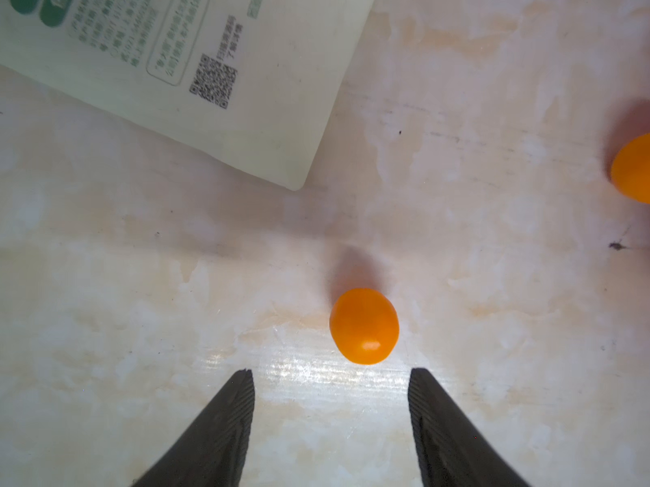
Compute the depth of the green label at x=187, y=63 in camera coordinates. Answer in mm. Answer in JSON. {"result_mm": 109}
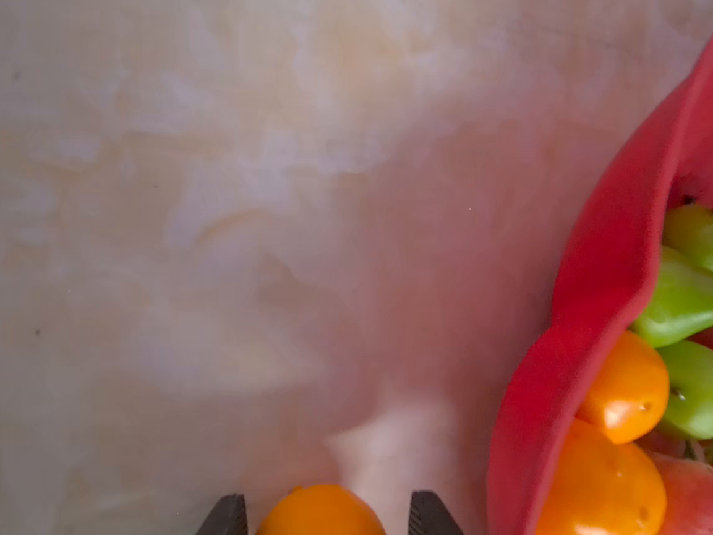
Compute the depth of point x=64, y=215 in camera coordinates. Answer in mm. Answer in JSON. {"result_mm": 75}
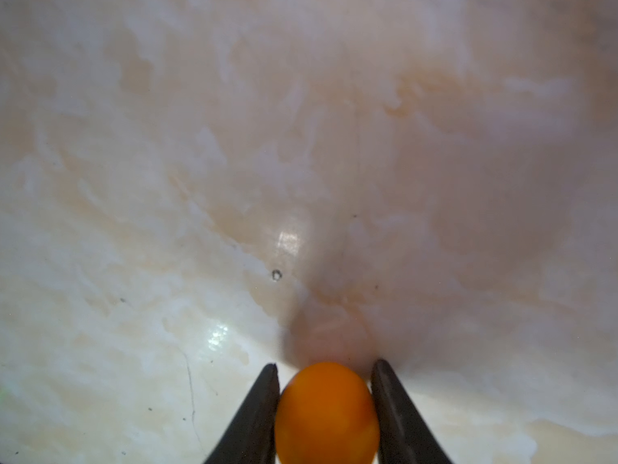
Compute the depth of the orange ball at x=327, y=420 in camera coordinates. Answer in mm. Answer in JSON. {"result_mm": 77}
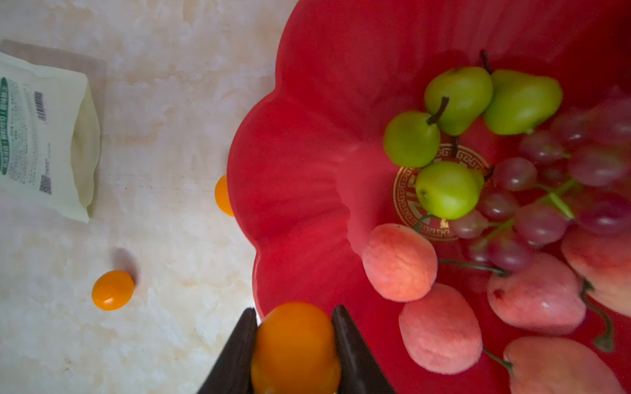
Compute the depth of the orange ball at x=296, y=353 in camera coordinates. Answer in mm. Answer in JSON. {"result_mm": 79}
